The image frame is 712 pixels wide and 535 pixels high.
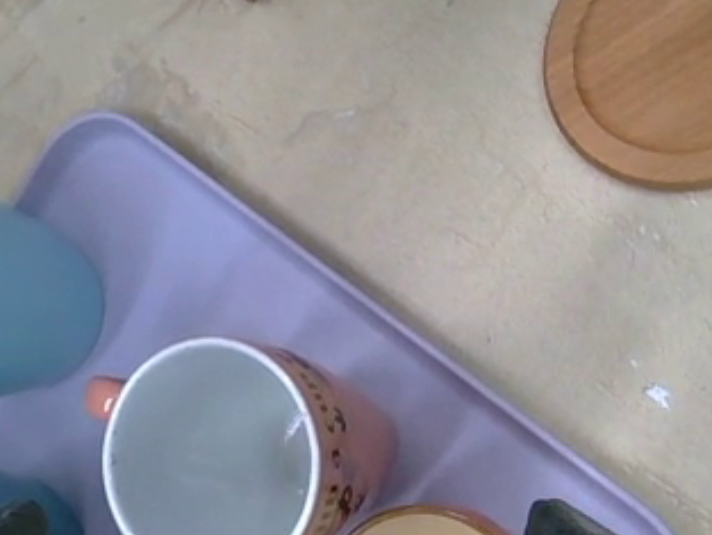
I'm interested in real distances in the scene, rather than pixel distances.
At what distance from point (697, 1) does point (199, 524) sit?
22.4 centimetres

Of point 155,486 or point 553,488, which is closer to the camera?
point 155,486

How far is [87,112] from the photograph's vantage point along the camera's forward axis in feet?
1.270

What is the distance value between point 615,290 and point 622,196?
31mm

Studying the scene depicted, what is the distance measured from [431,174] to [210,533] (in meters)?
0.148

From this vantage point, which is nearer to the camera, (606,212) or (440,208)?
(606,212)

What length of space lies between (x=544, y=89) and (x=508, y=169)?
0.029 meters

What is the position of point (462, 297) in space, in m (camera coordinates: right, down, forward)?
(0.037, 0.011, 0.310)

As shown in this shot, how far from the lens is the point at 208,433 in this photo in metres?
0.277

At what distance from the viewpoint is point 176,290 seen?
13.88 inches

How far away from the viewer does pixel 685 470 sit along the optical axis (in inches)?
10.75

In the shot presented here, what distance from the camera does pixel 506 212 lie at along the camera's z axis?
30.9cm

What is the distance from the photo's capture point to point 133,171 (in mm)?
369

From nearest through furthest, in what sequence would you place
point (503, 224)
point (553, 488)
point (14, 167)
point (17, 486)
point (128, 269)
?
point (553, 488) → point (503, 224) → point (17, 486) → point (128, 269) → point (14, 167)

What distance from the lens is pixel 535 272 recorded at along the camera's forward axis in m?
0.302

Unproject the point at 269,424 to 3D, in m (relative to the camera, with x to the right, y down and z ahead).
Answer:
(-0.031, 0.056, 0.313)

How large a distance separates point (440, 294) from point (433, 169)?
0.148 feet

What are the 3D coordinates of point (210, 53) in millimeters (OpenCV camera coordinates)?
(-59, -85, 367)

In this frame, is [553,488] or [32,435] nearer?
[553,488]

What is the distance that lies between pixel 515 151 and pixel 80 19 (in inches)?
8.12

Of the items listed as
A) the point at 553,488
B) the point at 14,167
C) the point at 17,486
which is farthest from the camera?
the point at 14,167

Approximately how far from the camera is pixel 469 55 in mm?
325

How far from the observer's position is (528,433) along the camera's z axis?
0.291 metres
